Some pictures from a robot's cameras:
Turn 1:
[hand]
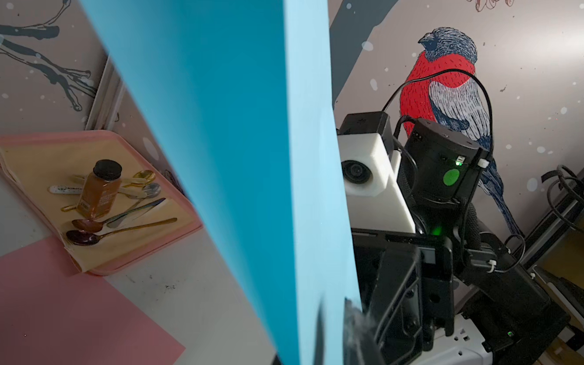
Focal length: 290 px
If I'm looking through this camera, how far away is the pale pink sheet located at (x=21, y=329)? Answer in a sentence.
I'd estimate 45.1 cm.
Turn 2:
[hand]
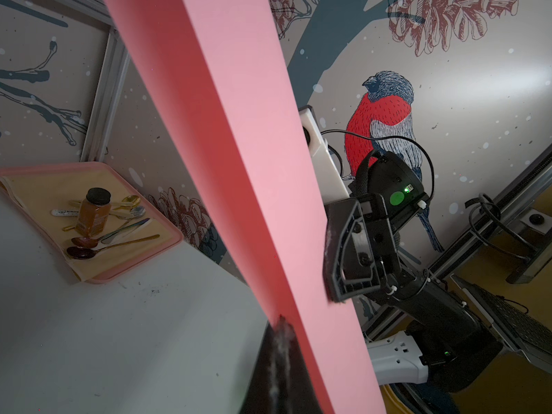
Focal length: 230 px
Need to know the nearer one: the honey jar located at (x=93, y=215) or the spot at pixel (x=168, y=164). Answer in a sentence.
The honey jar located at (x=93, y=215) is nearer the lens.
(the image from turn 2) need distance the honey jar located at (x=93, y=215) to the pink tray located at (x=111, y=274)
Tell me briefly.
Just about 12.9 cm.
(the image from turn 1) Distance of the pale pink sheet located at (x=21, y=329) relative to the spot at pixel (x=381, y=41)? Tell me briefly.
Somewhere around 72.0 cm.
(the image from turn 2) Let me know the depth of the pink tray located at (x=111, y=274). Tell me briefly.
Close to 51.2 cm.
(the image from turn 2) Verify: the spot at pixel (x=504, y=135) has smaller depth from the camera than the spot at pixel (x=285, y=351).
No
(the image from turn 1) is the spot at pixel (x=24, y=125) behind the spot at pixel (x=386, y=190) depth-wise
Yes
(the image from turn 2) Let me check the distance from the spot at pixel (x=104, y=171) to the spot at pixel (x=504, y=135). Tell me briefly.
About 107.7 cm apart.
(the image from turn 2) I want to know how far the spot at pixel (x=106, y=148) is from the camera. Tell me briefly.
Close to 74.3 cm.
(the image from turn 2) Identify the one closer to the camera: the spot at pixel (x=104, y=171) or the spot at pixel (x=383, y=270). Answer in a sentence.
I'd say the spot at pixel (x=383, y=270).
